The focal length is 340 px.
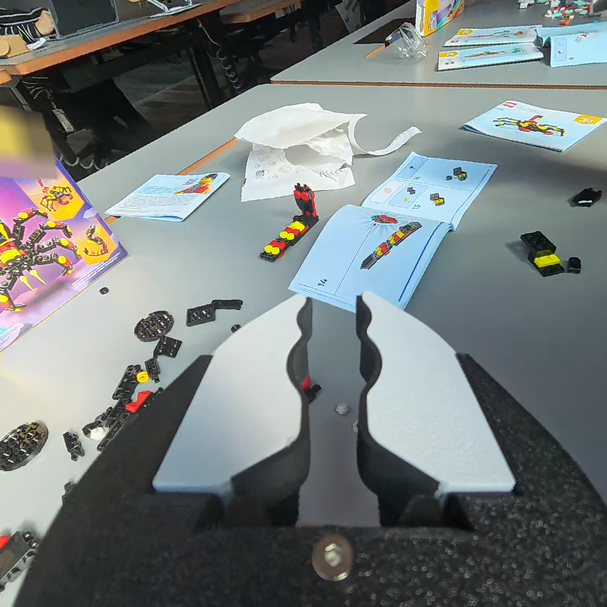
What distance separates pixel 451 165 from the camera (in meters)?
0.398

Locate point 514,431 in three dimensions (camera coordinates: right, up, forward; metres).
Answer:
(0.045, -0.027, 0.067)

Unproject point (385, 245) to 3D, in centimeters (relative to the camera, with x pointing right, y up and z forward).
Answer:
(7.1, 4.8, 28.7)

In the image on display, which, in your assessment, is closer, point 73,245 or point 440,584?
point 440,584

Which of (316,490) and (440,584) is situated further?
(316,490)

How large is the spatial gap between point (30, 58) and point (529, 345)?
6.151 feet

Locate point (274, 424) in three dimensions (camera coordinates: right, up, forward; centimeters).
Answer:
(-0.6, -2.6, 7.3)

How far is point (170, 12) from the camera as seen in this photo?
5.717ft

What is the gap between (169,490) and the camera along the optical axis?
2.47 inches

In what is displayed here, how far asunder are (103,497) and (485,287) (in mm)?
269

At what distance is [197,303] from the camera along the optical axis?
316mm

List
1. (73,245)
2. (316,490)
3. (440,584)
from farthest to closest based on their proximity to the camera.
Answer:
(73,245) → (316,490) → (440,584)

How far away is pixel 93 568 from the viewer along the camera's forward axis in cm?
5.3

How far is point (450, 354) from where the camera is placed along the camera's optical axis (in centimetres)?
9.0

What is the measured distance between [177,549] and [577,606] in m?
0.055

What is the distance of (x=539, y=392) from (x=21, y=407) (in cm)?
36.0

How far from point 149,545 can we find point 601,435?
0.722ft

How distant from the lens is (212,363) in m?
0.093

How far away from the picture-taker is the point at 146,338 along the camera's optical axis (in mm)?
292

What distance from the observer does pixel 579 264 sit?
24.7 centimetres

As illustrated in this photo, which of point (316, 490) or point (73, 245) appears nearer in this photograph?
point (316, 490)

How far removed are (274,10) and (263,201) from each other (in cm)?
233.1

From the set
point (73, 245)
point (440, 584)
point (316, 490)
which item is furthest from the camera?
point (73, 245)
